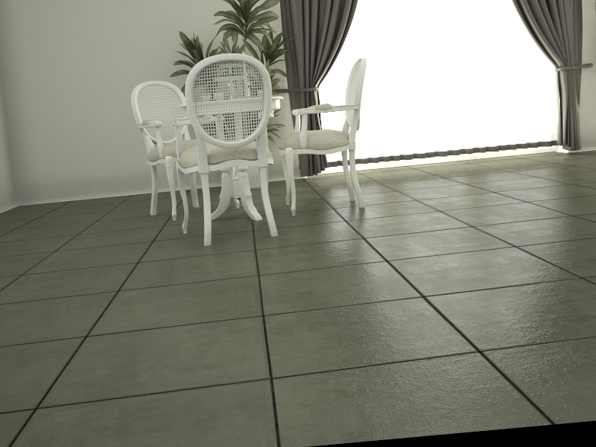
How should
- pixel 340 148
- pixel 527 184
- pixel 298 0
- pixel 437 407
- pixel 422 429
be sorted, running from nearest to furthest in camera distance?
pixel 422 429, pixel 437 407, pixel 340 148, pixel 527 184, pixel 298 0

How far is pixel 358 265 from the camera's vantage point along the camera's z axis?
305 cm

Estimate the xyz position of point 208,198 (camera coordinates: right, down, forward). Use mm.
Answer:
(-513, -145, 3858)

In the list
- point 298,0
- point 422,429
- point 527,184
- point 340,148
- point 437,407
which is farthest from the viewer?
point 298,0

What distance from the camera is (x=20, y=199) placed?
23.1ft

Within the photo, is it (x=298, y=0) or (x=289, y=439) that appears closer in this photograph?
(x=289, y=439)

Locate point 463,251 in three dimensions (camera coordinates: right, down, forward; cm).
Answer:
(77, 13, 312)

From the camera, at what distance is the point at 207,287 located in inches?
115

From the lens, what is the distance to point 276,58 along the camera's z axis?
21.7 ft

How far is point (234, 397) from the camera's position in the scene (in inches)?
69.1

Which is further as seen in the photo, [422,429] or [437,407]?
[437,407]

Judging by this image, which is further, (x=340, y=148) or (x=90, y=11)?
(x=90, y=11)

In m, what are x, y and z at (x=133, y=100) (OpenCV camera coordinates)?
(-1.28, -0.96, 5.24)

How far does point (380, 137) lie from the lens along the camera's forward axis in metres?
7.24

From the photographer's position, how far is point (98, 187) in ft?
23.2

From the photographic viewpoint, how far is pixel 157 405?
1.76m

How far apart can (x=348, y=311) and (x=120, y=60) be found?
5326 mm

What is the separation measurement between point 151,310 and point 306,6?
4.83m

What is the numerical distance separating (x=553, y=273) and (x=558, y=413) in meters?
1.21

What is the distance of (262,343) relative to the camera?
2137 millimetres

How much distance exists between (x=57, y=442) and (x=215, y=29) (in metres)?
5.89

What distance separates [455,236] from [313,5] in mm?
4008

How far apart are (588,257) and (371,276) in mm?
912
